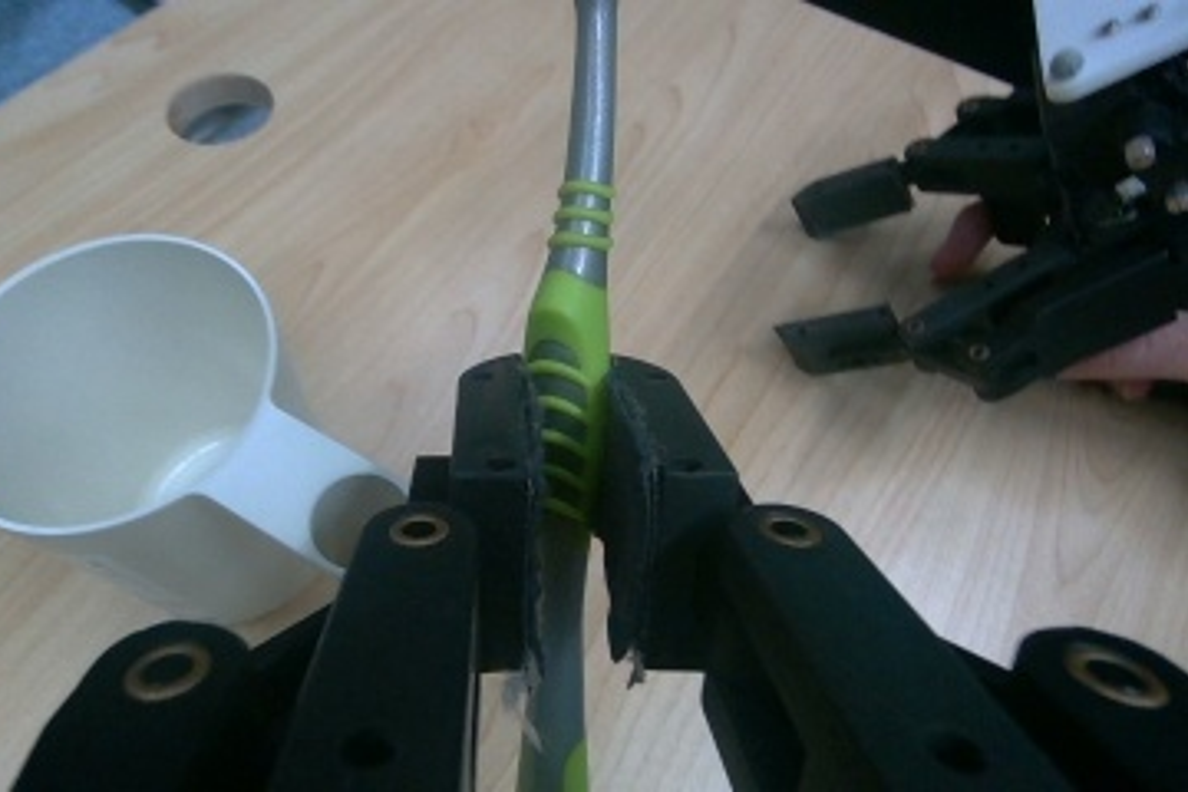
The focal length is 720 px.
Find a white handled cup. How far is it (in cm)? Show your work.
Pixel: (113, 440)
Endpoints: (20, 272), (260, 615)
Size in the image = √((260 − 20)² + (615 − 272)²) = 419 px
Real size ≈ 11.1 cm
Depth = focal length × real size ÷ size in the image = 720 × 11.1 ÷ 419 = 19.1 cm
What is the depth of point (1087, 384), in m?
0.267
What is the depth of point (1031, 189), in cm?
22.9
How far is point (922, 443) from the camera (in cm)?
25.3
